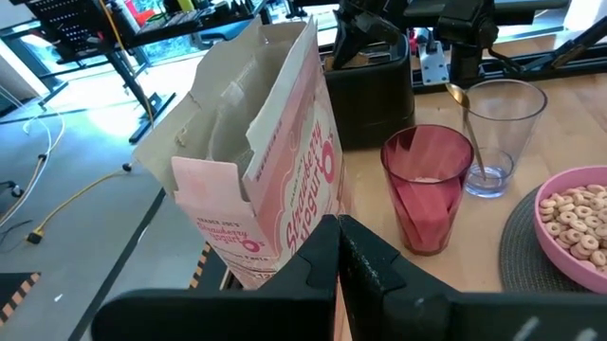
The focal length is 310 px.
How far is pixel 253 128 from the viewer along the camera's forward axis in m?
0.15

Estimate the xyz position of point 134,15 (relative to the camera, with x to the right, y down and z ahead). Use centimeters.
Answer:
(-117.2, -108.0, 206.8)

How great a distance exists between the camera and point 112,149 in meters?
2.66

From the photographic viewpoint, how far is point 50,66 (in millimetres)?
3730

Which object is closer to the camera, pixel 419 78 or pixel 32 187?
pixel 419 78

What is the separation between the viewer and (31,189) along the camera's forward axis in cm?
252.1

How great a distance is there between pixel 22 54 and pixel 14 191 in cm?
207.3

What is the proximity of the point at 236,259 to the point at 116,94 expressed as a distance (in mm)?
4107

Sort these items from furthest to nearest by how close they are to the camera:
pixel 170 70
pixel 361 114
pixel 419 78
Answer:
1. pixel 170 70
2. pixel 419 78
3. pixel 361 114

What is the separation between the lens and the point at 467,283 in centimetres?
36.4

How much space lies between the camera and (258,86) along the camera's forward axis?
0.26m

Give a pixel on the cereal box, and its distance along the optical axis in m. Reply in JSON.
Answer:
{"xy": [270, 152], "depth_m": 0.167}

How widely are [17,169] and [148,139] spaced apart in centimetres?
371.1

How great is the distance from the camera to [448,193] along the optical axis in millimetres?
303

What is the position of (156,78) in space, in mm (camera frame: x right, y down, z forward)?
(-1719, -1098, 3489)

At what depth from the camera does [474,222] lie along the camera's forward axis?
1.369 feet

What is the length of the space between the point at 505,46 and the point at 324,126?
2.106 feet

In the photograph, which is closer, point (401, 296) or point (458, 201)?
point (401, 296)
